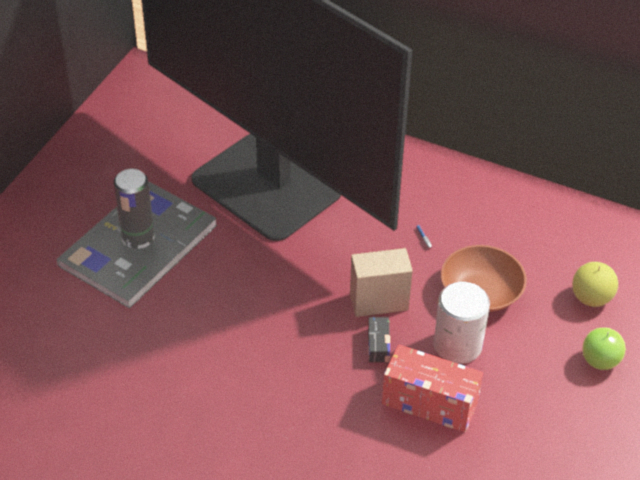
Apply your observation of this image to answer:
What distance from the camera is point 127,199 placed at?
6.558ft

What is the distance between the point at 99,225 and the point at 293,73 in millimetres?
423

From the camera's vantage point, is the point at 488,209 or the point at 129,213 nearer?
the point at 129,213

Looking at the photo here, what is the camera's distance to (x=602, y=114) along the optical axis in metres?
2.324

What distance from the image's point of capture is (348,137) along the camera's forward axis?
1.950 metres

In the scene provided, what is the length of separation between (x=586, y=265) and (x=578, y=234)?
0.440 ft

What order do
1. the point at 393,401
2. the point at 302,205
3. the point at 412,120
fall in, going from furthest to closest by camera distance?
the point at 412,120
the point at 302,205
the point at 393,401

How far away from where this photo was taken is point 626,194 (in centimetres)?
242.7

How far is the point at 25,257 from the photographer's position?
6.875 feet

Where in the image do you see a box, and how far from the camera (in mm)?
(431, 388), 1840 mm

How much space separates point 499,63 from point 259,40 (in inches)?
21.90

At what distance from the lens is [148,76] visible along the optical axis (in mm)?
2402

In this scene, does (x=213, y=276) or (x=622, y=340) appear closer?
(x=622, y=340)

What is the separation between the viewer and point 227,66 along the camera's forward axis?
2082mm

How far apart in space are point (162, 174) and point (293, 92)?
35.0 cm

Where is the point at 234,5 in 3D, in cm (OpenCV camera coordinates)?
(-12.9, -35.5, 197.4)

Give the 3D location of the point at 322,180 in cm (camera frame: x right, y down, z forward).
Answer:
(0.4, -9.4, 206.7)

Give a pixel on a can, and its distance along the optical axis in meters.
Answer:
(134, 208), 2.014 meters

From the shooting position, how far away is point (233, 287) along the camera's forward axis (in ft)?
6.753
